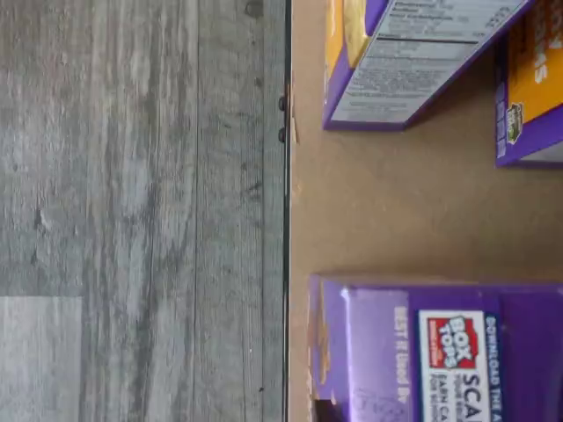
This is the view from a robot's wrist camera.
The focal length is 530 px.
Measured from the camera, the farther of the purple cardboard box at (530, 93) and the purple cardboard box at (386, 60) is the purple cardboard box at (530, 93).
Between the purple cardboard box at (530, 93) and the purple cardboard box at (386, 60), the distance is 11 cm.
